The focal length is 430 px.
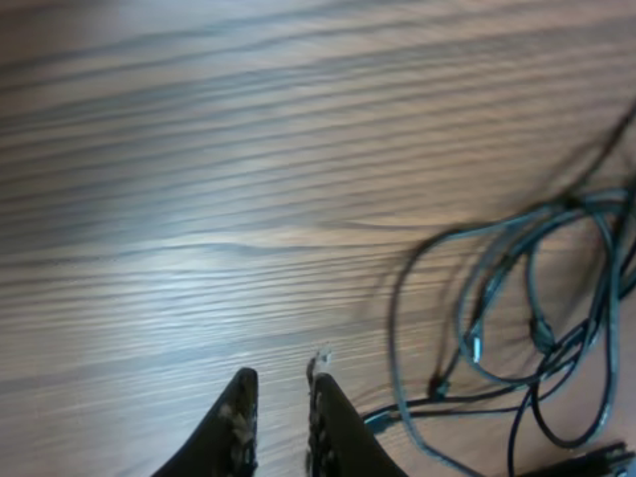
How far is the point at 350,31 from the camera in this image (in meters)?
0.175

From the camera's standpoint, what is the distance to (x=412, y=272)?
0.866ft

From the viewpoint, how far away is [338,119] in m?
0.194

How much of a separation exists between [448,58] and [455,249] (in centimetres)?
11.4

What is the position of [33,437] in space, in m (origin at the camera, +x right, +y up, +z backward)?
(-0.157, -0.110, -0.226)

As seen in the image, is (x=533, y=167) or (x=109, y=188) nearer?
(x=109, y=188)

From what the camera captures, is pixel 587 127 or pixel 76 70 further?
pixel 587 127

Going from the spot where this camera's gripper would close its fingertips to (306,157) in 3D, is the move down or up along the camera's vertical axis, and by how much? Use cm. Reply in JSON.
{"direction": "up", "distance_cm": 7.1}

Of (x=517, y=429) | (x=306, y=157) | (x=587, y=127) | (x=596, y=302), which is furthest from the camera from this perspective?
(x=517, y=429)

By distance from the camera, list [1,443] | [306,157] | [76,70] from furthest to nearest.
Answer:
1. [1,443]
2. [306,157]
3. [76,70]

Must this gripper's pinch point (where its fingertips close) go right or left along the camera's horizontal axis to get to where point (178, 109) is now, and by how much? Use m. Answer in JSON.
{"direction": "left", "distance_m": 0.048}

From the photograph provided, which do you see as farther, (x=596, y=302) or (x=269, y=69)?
(x=596, y=302)

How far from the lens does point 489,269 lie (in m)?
0.288

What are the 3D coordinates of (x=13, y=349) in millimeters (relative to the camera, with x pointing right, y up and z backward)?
(-144, -53, -194)

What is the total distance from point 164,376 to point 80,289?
0.246 ft

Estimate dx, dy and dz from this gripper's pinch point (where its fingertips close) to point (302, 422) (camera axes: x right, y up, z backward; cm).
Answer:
(-0.4, -9.7, -21.2)

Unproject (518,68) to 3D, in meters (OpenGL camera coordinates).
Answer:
(0.097, 0.083, -0.214)

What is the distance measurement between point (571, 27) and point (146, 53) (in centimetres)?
19.7

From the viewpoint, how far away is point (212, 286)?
216mm

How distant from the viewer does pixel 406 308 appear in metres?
0.280

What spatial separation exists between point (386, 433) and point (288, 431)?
94 mm

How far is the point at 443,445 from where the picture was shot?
403 millimetres

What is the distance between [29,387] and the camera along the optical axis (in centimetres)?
20.8

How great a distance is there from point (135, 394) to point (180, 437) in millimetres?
54

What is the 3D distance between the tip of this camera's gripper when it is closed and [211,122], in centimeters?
11.9

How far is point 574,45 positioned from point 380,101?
0.348 feet

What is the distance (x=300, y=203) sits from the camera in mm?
209
